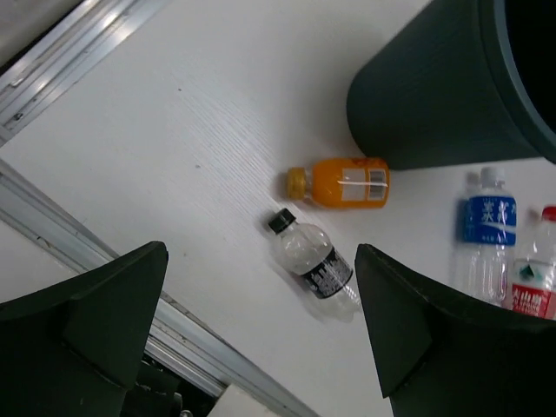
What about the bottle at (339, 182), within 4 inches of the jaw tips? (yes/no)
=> No.
